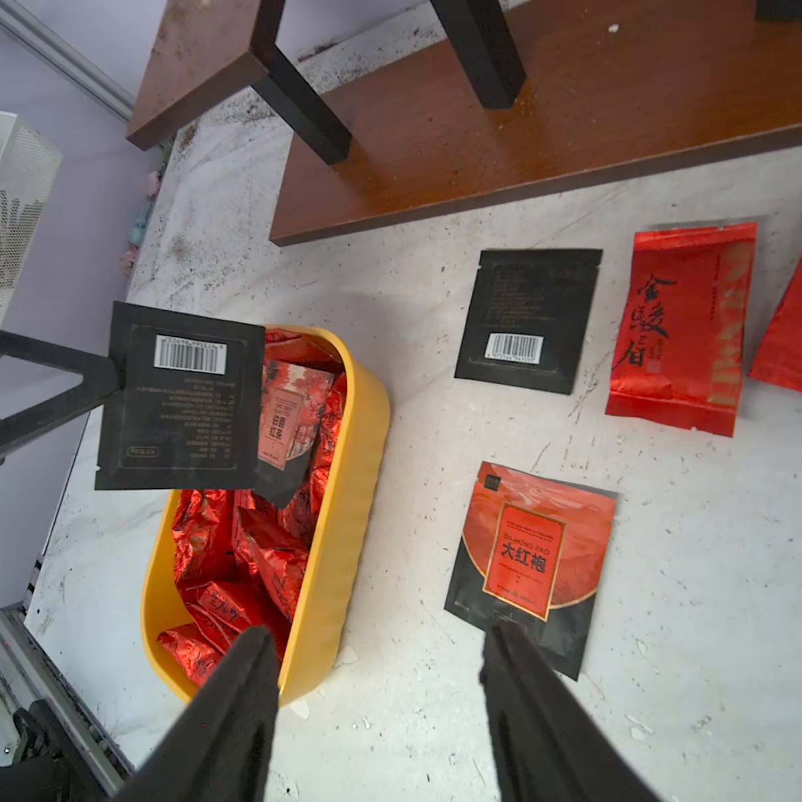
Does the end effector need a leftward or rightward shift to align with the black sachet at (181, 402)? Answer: left
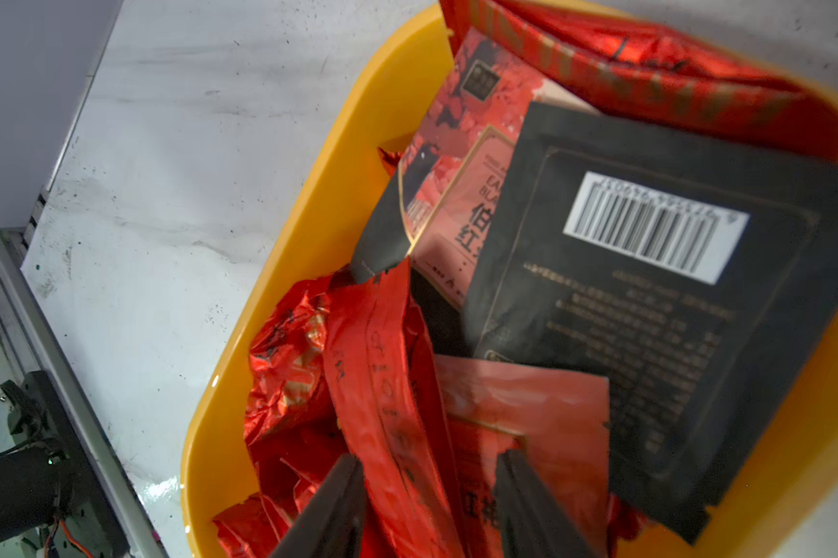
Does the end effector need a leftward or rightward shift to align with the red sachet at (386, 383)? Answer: left
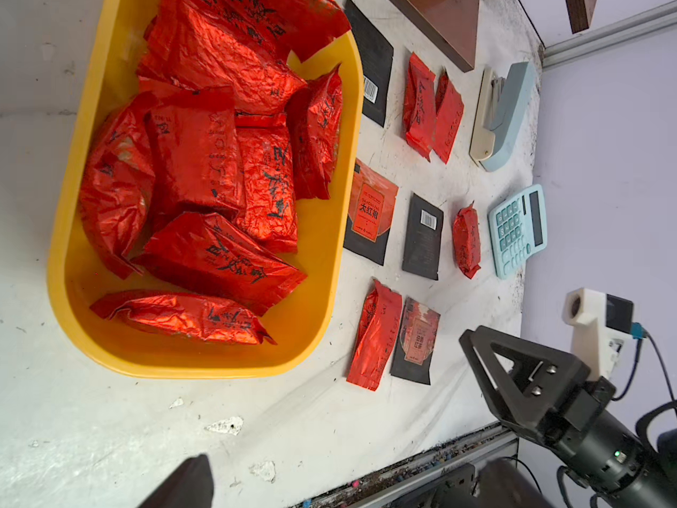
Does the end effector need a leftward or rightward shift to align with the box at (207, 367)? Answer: left
